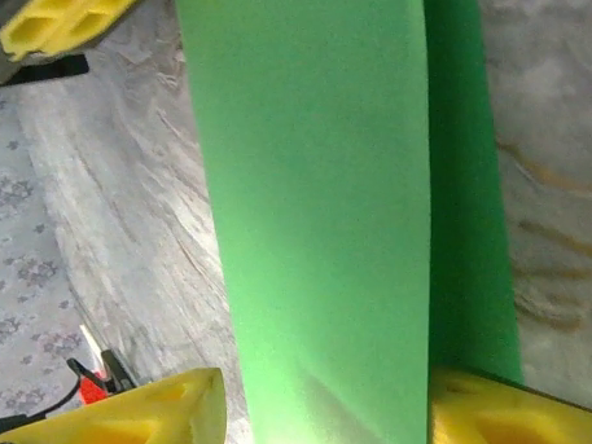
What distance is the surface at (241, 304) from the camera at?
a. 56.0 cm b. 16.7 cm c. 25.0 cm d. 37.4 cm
b
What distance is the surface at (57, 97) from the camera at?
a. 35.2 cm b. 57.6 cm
a
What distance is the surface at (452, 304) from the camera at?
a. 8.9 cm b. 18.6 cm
a
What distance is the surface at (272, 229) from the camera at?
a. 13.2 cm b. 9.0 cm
a
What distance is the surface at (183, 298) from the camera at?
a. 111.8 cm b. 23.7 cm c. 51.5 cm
b
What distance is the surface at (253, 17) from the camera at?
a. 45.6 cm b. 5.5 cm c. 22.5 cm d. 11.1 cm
d
